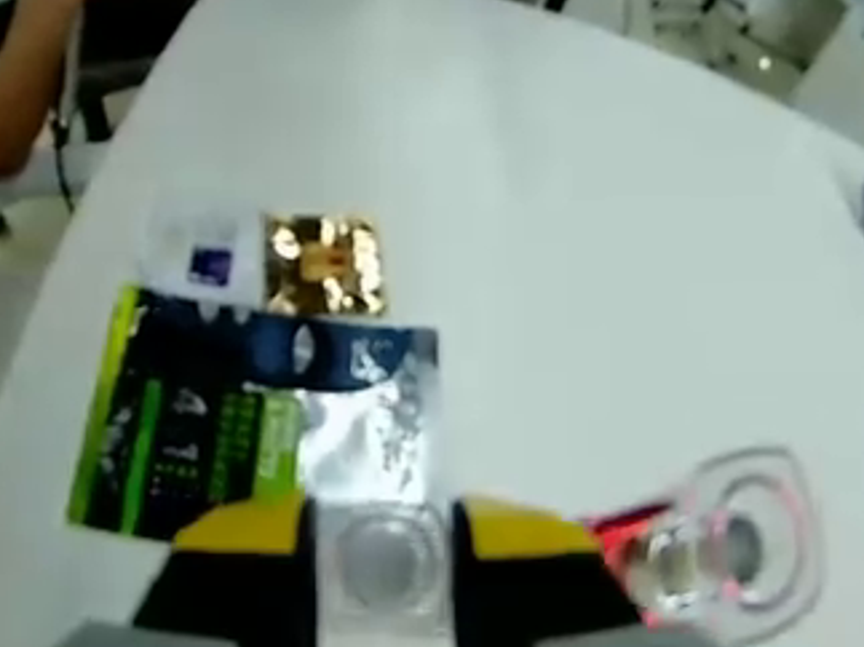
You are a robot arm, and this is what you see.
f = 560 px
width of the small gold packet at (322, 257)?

6.0 cm

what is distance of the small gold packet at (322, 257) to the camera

29.0 cm

